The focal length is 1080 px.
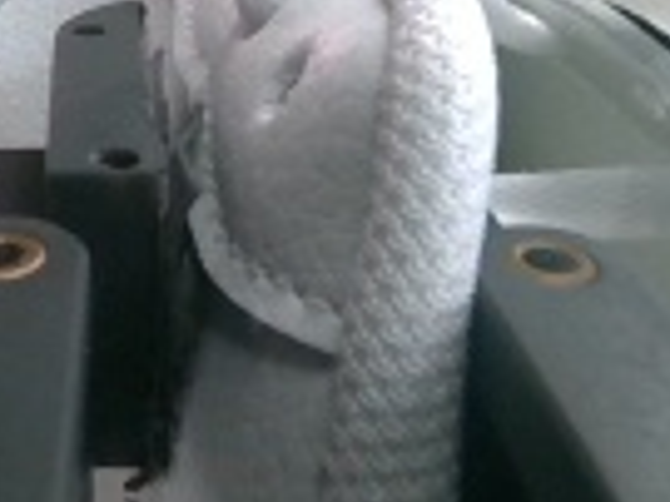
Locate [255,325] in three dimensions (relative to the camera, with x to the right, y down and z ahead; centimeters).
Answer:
(-0.6, 0.6, 8.6)

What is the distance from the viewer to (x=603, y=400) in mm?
66

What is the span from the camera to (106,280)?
0.276 feet

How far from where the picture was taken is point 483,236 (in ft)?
0.272

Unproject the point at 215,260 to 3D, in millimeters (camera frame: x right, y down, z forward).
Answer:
(-10, 1, 88)

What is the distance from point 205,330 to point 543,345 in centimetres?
3.0

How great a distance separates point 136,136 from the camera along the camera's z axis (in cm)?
8.7

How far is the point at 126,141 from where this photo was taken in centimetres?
8.6

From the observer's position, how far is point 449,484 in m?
0.078

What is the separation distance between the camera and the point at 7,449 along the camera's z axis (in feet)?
0.188

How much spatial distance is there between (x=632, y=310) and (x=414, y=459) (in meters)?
0.017

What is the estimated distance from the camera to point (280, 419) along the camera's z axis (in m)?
0.084

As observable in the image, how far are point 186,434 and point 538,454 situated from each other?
34mm

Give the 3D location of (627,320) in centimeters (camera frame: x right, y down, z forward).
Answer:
(1.8, 0.4, 7.4)

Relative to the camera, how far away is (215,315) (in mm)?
89
